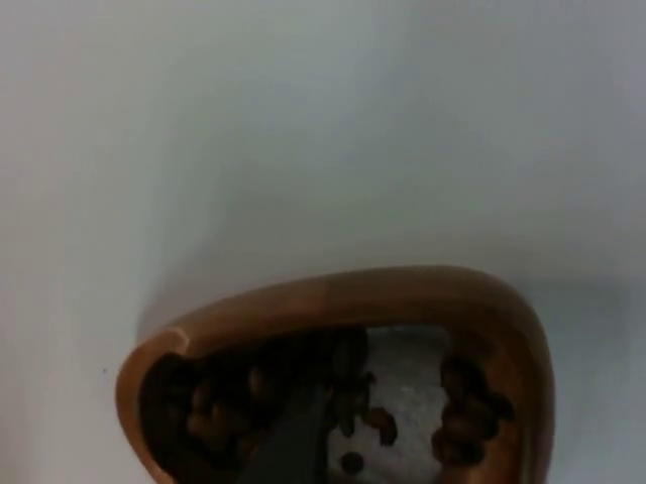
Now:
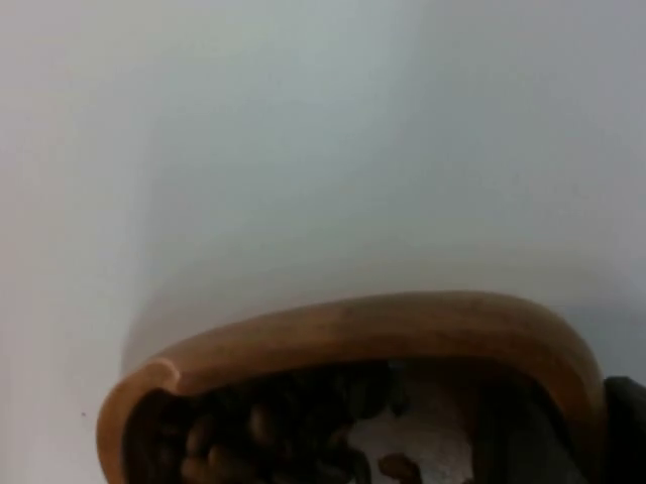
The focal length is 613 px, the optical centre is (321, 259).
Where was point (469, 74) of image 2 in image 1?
[436, 75]
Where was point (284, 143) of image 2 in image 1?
[282, 133]
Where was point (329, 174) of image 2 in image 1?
[320, 160]
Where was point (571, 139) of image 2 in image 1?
[521, 130]
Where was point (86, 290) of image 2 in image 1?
[114, 259]
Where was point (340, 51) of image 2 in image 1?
[329, 56]
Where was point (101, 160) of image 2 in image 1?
[127, 148]
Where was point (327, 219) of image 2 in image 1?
[318, 197]
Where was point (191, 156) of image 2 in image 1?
[203, 145]
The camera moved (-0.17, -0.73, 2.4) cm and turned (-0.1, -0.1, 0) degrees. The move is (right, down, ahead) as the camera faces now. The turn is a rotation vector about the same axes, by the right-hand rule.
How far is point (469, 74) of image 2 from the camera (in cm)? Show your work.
Match in image 1: (436, 75)
Lens distortion: small
With the camera's turn undone = (436, 75) rotated by (0.1, 0.1, 0) degrees = (437, 74)
Shift in x = 437 − 469 = -32 px
Pixels from centre = 437 − 321 = 116 px
Depth = (focal length × move right − pixels from centre × move ahead) ÷ shift = (613 × (-0.17) − 116 × 2.4) ÷ (-32) = (-104.21 − 278.4) ÷ (-32) = -382.61 ÷ (-32) = 12.0 cm
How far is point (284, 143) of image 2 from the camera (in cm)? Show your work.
Match in image 1: (282, 133)
Lens distortion: small
With the camera's turn undone = (282, 133) rotated by (0.1, 0.1, 0) degrees = (283, 132)
Shift in y = 132 − 143 = -11 px
Pixels from centre = 132 − 259 = -127 px
Depth = (focal length × move down − pixels from centre × move ahead) ÷ shift = (613 × (-0.73) − (-127) × 2.4) ÷ (-11) = (-447.49 − (-304.8)) ÷ (-11) = -142.69 ÷ (-11) = 13.0 cm
